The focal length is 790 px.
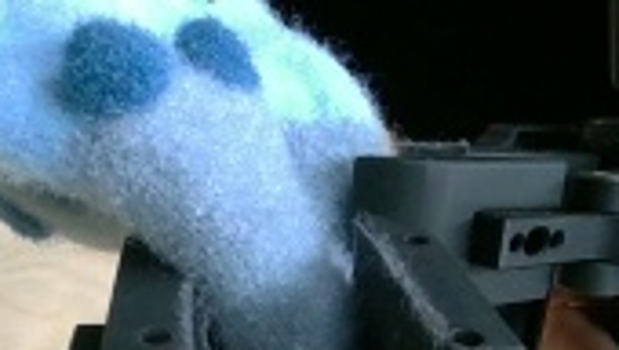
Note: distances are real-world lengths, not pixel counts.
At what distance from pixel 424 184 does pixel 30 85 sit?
52 mm

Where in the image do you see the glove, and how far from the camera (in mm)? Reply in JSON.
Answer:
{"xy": [38, 85], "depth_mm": 84}

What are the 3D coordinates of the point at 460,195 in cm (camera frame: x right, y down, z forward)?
(2.1, 0.3, 11.8)

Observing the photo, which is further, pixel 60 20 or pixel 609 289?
pixel 609 289

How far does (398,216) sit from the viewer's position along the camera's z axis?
0.352 ft

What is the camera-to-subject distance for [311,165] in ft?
0.366

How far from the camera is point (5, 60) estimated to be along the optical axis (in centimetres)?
8.4

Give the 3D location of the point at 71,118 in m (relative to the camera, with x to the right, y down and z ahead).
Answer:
(-0.026, -0.006, 0.085)

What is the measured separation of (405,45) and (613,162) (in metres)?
0.720

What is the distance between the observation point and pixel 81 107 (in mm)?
84

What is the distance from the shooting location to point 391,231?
0.330 feet

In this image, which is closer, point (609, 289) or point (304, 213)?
point (304, 213)

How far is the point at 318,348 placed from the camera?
0.091 metres

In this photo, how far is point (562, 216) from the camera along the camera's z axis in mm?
137

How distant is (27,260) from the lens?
0.311 m

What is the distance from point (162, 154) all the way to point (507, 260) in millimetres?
64

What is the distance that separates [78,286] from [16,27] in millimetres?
258
